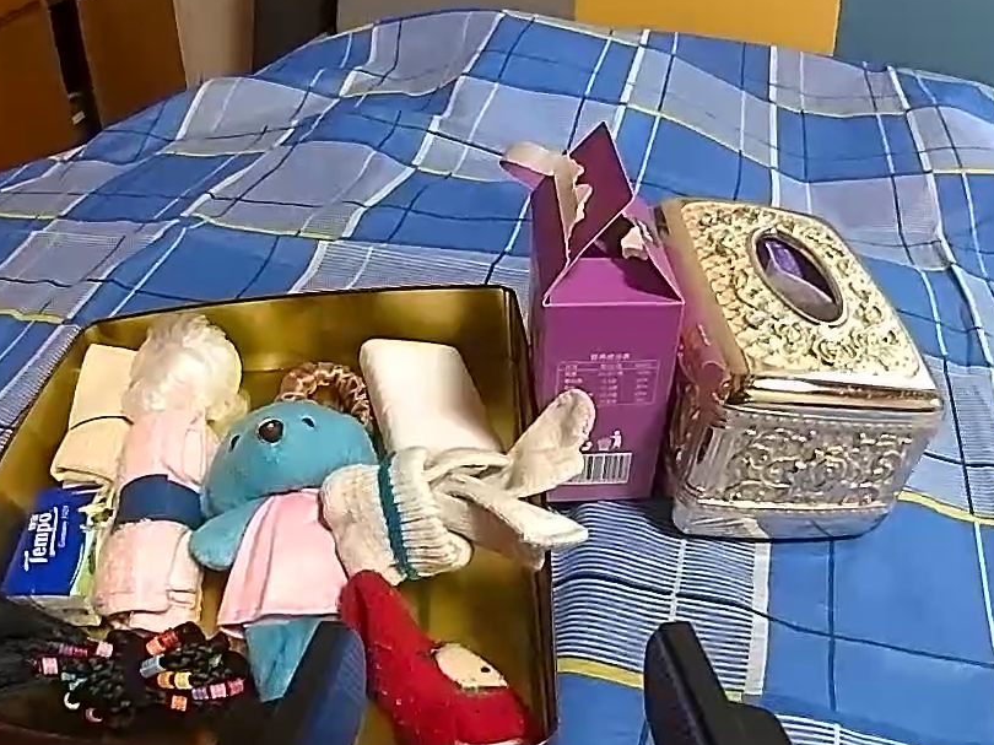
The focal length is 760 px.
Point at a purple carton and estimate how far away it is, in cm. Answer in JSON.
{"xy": [604, 281], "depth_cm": 30.9}
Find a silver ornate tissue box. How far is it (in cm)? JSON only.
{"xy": [809, 408], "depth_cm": 29.8}
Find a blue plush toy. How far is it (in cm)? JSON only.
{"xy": [263, 535], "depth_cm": 30.9}
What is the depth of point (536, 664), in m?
0.30
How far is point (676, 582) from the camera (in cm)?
34.0
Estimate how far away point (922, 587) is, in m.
0.34
